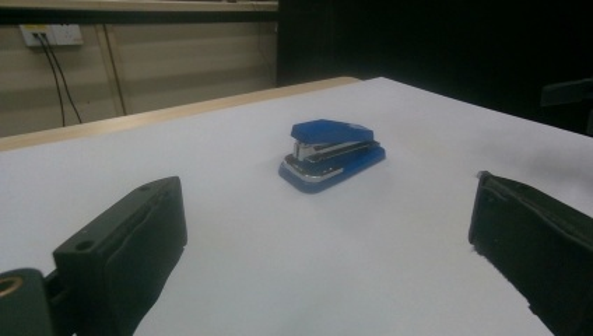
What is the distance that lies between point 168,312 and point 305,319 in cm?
8.5

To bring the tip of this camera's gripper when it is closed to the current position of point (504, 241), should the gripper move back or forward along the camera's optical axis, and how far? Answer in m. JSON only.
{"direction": "back", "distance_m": 0.036}

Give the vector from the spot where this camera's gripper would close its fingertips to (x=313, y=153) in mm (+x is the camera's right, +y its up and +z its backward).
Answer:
(8, 23, -199)

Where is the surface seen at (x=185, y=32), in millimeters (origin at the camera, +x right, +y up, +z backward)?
(-546, 663, -1479)

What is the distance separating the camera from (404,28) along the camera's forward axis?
2.944ft

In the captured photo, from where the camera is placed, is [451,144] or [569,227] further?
[451,144]

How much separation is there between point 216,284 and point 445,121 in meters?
0.456

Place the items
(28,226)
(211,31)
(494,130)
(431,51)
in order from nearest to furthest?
(28,226) → (494,130) → (431,51) → (211,31)

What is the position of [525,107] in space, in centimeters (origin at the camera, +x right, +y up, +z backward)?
(52.9, 14.2, -69.8)

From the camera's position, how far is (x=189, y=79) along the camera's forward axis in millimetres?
1585

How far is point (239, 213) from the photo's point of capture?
10.68 inches

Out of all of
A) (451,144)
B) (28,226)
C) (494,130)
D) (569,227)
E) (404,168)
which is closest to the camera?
(569,227)

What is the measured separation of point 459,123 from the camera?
0.499m

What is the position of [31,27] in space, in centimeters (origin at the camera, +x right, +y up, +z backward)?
(-94.4, 50.1, -107.4)

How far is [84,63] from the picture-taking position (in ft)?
4.053

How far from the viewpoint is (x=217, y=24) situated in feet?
5.172

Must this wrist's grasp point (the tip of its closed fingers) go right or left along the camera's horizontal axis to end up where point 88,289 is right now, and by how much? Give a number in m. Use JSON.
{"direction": "left", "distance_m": 0.048}

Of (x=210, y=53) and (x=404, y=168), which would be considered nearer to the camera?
(x=404, y=168)

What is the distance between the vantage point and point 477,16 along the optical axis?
0.733 m

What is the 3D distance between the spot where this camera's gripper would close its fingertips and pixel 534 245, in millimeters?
64

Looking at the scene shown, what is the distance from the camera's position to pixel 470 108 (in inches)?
22.63

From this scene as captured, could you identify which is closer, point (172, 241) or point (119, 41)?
point (172, 241)

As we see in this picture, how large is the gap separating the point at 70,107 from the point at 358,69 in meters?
1.166

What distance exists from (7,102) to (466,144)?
4.774 feet

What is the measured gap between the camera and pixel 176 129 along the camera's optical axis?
0.406 metres

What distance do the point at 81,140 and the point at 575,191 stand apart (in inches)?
22.81

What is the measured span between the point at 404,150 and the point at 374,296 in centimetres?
24.0
